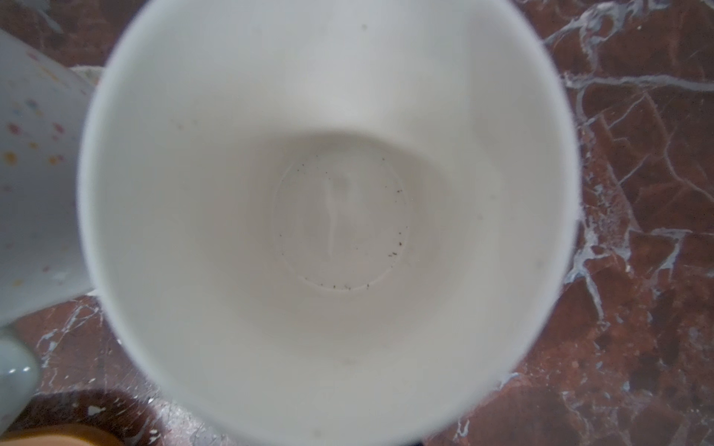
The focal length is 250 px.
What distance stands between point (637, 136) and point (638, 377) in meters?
0.144

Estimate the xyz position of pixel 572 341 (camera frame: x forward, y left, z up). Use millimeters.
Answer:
(157, -141, -69)

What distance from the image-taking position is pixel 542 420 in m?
0.157

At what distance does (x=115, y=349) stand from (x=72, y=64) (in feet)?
0.464

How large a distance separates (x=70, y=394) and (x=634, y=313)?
0.333 m

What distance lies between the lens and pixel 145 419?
0.136 metres

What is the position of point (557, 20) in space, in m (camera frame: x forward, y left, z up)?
(0.152, -0.127, 0.116)

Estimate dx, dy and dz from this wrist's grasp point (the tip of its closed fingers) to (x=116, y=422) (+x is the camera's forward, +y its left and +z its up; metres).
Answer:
(0.040, 0.123, -0.049)

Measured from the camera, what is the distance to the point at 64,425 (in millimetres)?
125

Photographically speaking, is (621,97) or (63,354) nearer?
(63,354)

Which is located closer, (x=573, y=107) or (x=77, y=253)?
(x=77, y=253)

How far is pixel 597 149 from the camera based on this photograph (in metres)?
0.156

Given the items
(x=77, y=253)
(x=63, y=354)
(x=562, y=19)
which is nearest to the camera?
(x=77, y=253)

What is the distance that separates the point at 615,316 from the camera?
0.160 metres

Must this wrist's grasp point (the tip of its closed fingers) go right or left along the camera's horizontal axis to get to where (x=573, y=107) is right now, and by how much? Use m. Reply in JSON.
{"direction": "right", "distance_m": 0.140}

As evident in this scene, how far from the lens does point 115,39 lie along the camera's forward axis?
0.132 metres

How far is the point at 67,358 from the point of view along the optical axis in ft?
0.434

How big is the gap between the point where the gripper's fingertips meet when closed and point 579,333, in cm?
16.0

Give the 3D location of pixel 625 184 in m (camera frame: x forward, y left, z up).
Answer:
(0.158, -0.175, 0.024)

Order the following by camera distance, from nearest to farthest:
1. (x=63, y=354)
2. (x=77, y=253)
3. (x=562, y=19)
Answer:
(x=77, y=253) < (x=63, y=354) < (x=562, y=19)

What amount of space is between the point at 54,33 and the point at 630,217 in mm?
342

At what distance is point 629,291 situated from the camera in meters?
0.160

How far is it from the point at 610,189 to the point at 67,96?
26.2cm

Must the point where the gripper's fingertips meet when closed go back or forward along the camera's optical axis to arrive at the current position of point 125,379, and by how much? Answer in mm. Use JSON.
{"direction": "forward", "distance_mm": 40}

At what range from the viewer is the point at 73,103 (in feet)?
0.245

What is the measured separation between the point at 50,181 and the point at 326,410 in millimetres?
85
